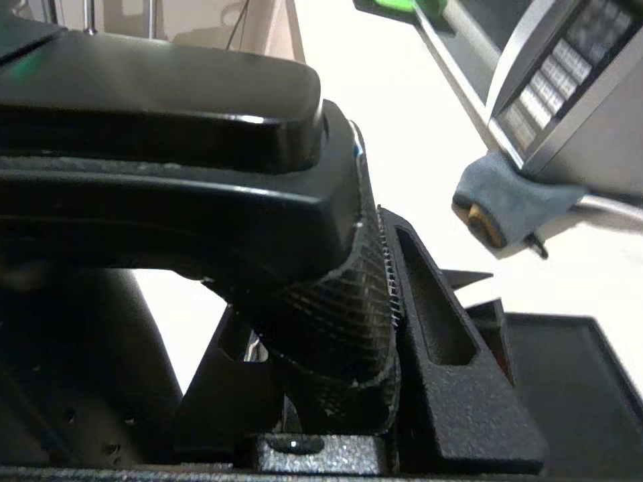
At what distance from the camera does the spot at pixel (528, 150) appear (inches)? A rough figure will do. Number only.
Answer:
22
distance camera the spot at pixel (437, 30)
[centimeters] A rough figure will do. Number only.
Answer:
77
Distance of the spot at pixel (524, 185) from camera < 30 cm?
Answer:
Nope
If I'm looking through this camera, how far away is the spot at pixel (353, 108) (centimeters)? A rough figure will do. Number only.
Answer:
60
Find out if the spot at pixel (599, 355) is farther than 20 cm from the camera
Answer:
Yep
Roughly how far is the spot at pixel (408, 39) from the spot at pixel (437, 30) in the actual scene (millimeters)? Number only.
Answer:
54
